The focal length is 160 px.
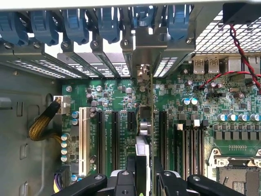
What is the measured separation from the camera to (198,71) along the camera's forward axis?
19.5 centimetres

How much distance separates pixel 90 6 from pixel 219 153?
0.219m

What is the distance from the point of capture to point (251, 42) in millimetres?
140

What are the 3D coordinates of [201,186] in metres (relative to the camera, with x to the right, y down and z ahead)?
(0.042, 0.050, 0.092)

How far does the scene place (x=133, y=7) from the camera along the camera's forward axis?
9.4cm

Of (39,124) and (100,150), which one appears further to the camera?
(100,150)

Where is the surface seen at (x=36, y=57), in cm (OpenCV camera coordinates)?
(-6.9, -3.1, 11.6)

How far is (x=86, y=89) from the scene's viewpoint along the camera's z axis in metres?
0.218

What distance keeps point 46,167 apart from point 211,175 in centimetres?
20.7

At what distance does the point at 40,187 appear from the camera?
0.602ft

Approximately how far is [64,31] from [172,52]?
7.3 centimetres

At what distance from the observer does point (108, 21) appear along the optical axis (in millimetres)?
90

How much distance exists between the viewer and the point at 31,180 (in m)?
0.168

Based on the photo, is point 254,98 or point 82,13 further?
point 254,98

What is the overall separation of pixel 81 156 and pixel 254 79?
192 mm

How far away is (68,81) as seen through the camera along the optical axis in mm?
219

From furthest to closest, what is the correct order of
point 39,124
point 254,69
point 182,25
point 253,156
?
point 253,156 → point 254,69 → point 39,124 → point 182,25

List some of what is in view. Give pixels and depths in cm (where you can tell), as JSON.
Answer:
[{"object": "blue clips", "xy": [108, 22], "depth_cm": 9.1}, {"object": "braided cable", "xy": [41, 127]}, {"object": "gpu", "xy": [143, 120]}, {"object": "motherboard", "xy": [118, 93], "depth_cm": 21.5}]
